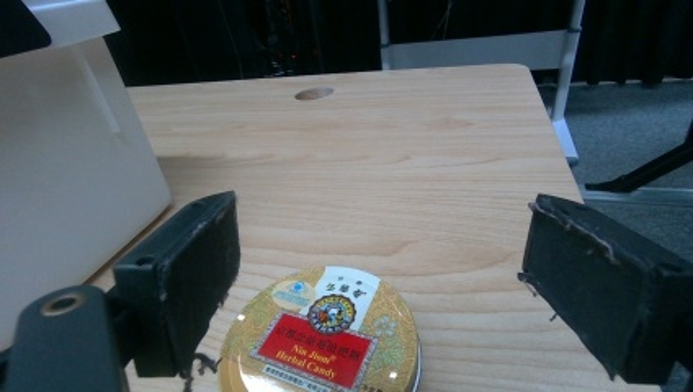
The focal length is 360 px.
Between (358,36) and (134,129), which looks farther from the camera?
(358,36)

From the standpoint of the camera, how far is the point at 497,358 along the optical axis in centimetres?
13.4

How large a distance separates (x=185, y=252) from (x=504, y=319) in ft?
0.43

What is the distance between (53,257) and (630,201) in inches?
56.09

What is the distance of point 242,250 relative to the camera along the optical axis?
20.6cm

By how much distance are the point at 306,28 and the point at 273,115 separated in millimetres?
1666

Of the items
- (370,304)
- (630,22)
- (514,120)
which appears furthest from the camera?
(630,22)

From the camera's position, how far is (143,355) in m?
0.07

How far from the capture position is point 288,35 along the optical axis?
1.86 metres

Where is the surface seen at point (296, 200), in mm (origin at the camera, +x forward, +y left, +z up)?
(244, 34, -3)

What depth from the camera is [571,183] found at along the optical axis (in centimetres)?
21.7

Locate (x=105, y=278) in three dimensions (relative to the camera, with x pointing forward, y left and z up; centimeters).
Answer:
(20.0, 13.7, -4.7)

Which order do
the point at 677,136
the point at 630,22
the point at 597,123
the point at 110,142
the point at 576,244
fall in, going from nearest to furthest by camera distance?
the point at 576,244 → the point at 110,142 → the point at 677,136 → the point at 597,123 → the point at 630,22

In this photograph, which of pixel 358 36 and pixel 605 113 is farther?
pixel 358 36

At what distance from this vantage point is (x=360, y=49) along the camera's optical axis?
6.425 ft

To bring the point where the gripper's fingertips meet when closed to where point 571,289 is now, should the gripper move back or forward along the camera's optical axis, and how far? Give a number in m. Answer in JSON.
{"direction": "back", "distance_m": 0.035}

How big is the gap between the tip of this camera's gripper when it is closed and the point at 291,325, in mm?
53

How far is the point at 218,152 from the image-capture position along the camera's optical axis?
32.9 cm

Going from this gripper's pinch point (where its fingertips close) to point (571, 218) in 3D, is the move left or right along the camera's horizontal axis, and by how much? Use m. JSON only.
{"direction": "right", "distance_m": 0.041}

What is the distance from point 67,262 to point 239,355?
0.414 feet

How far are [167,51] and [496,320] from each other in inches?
80.01

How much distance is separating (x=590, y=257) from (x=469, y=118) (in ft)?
0.88

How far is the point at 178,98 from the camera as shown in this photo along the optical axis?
0.51 m

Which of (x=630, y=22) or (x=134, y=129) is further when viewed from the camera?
(x=630, y=22)

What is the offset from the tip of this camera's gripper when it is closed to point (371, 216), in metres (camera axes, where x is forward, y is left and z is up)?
(0.105, -0.007, -0.006)

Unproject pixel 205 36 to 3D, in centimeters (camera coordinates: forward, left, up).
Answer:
(178.7, 71.2, 80.4)

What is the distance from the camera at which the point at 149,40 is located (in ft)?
5.55
